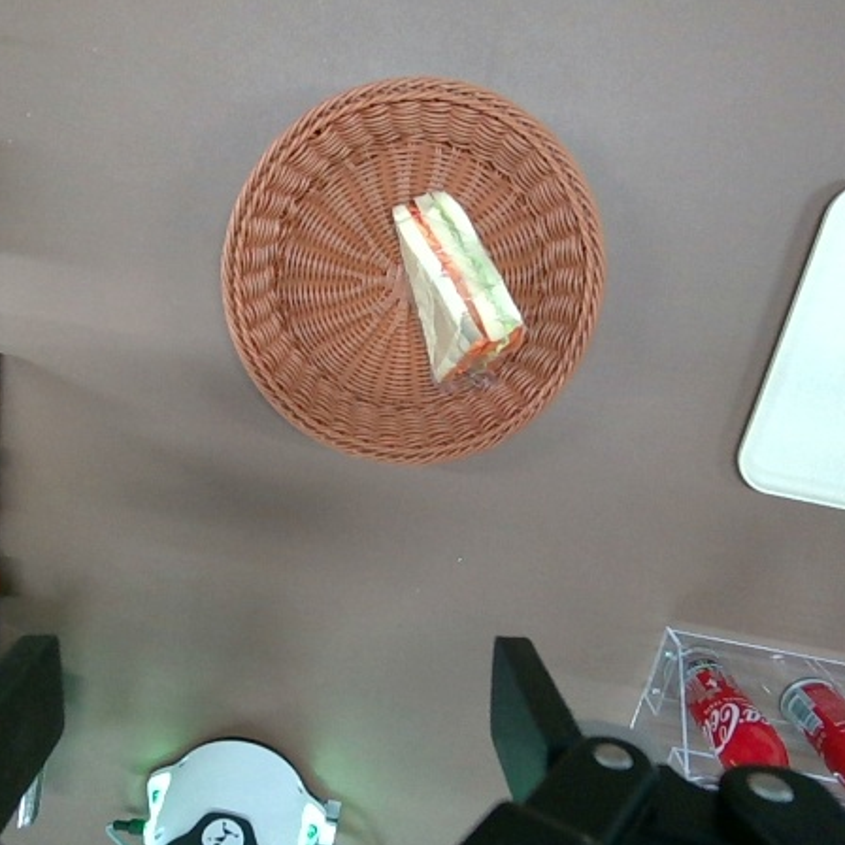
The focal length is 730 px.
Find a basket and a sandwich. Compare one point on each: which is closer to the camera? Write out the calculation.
Basket: pixel (314, 310), depth: about 61.6 cm
Sandwich: pixel (453, 289), depth: about 51.7 cm
Comparison: 51.7 < 61.6
Closer to the camera: sandwich
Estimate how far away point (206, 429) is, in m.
0.666
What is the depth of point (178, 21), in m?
0.580
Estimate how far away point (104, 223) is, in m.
0.625
